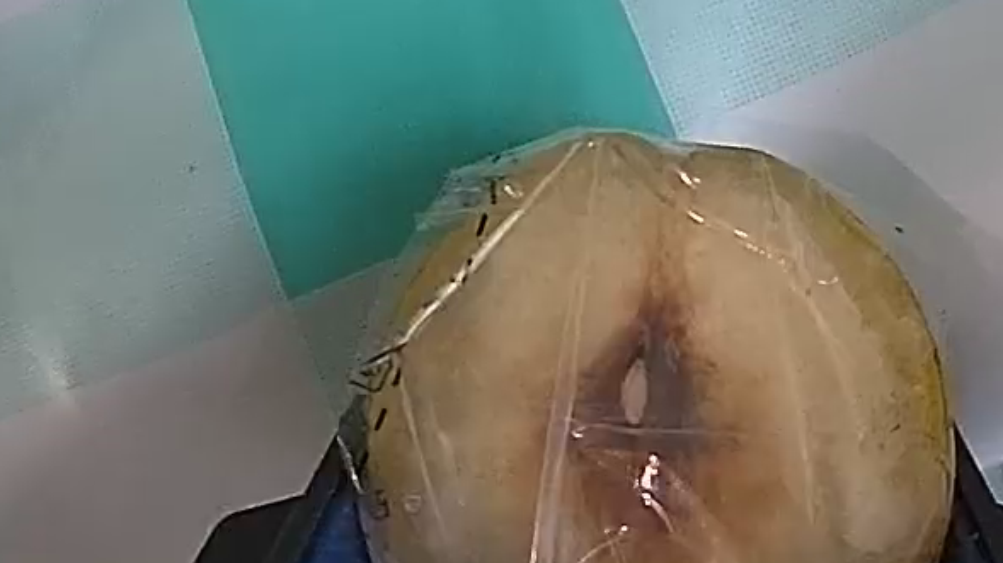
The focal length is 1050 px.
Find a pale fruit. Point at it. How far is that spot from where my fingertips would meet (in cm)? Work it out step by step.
Where the fingertips would meet: at (654, 449), depth ≈ 12.9 cm
Pale fruit: at (653, 388), depth ≈ 10.0 cm
Ahead = object depth - fingertip depth = 10.0 - 12.9 = -2.9 cm
Right of the fingertips ≈ 0.0 cm
Down from the fingertips ≈ -1.4 cm
Straight-line distance = sqrt(ahead^2 + right^2 + down^2) = sqrt((-2.9)^2 + 0.0^2 + (-1.4)^2) = 3.2 cm
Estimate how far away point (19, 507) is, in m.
0.126
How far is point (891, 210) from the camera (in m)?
0.123
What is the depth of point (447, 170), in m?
0.137
